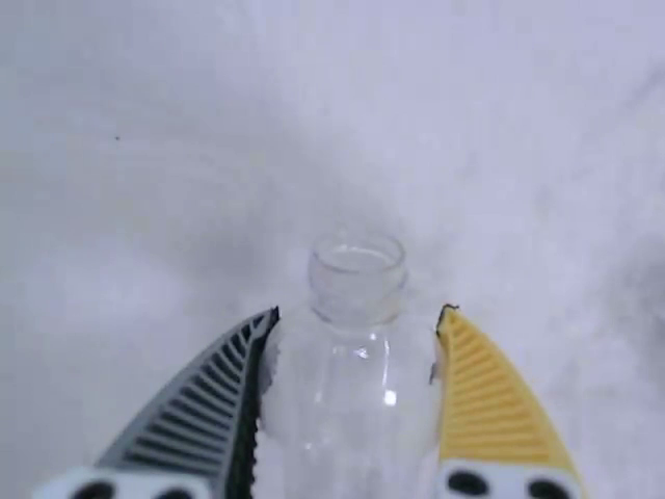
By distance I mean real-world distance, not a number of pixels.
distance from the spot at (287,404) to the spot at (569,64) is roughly twelve centimetres
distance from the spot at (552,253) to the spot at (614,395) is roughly five centimetres
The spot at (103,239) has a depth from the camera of thirteen centimetres.
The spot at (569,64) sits twelve centimetres from the camera.
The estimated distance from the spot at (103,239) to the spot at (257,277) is four centimetres.
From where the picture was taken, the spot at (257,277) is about fourteen centimetres away.
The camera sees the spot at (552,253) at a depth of fourteen centimetres.
